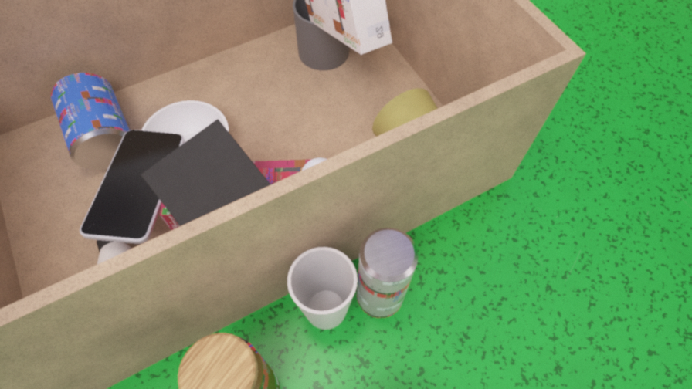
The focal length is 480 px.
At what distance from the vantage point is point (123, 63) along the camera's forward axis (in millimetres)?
659

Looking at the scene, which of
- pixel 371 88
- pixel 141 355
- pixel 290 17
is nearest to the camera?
pixel 141 355

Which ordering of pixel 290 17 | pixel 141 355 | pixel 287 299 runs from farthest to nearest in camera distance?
pixel 290 17 > pixel 287 299 > pixel 141 355

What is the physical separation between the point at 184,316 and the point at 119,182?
0.191 m

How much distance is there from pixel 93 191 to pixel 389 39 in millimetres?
414

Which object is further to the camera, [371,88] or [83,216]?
[371,88]

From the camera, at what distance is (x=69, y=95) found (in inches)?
23.26

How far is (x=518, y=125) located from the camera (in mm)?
489

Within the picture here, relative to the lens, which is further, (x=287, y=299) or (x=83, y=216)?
(x=83, y=216)

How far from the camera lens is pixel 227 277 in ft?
1.410

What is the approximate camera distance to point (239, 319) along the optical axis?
0.535 m

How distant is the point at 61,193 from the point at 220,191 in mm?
291

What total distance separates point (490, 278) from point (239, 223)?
12.85 inches

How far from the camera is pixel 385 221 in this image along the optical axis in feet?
1.700

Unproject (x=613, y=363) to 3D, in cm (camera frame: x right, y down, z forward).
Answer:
(28.7, 18.2, 51.4)

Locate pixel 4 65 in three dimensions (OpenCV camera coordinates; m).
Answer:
(-0.413, -0.156, 0.578)

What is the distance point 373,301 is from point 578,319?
24.1 centimetres

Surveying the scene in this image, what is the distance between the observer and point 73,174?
2.041 feet

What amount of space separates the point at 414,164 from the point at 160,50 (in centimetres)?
43.5

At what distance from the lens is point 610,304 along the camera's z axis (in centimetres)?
54.5

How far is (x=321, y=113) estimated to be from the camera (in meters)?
0.671

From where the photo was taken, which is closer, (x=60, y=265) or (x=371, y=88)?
(x=60, y=265)

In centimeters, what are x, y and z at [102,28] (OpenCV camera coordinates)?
(-30.7, -20.9, 60.4)
